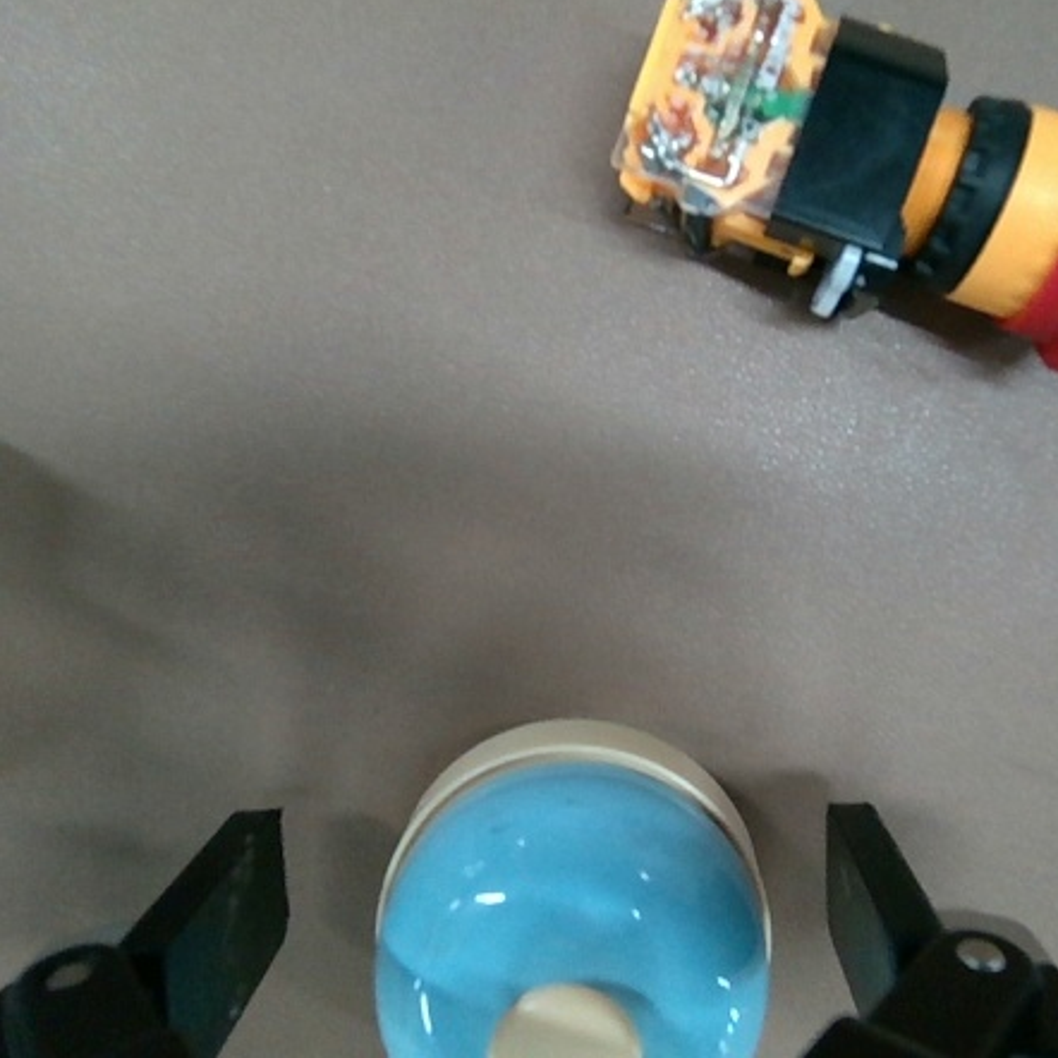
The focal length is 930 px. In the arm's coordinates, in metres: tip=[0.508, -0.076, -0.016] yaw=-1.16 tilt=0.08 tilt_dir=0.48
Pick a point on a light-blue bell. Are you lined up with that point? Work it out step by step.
Light-blue bell: at (575, 927)
Spot straight below the gripper: (554, 824)
Offset right in the picture ≈ 0.005 m
Offset up in the picture ≈ 0.002 m
Picture right, in the arm's axes = (cos(yaw), sin(yaw)) = (cos(-1.16), sin(-1.16)) = (0.399, -0.917)
Picture up, in the arm's axes = (-sin(yaw), cos(yaw)) = (0.917, 0.399)
Move = offset right × picture right + offset up × picture up = 0.005 × (0.399, -0.917) + 0.002 × (0.917, 0.399) = (0.004, -0.004) m
Target = tip + move = (0.508, -0.076) + (0.004, -0.004) = (0.512, -0.080) m
Distance to move = √(0.004² + (-0.004)²) = 0.006 m
Lined up (within 0.02 m)? 0.006 < 0.02, so yes
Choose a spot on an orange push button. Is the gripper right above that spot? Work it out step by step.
Orange push button: at (922, 161)
Spot straight below the gripper: (554, 824)
Offset right in the picture ≈ 0.054 m
Offset up in the picture ≈ 0.105 m
Picture right, in the arm's axes = (cos(yaw), sin(yaw)) = (cos(-1.16), sin(-1.16)) = (0.399, -0.917)
Picture up, in the arm's axes = (-sin(yaw), cos(yaw)) = (0.917, 0.399)
Move = offset right × picture right + offset up × picture up = 0.054 × (0.399, -0.917) + 0.105 × (0.917, 0.399) = (0.118, -0.008) m
Target = tip + move = (0.508, -0.076) + (0.118, -0.008) = (0.626, -0.084) m
Distance to move = √(0.118² + (-0.008)²) = 0.118 m
Lined up (within 0.02 m)? 0.118 ≥ 0.02, so no
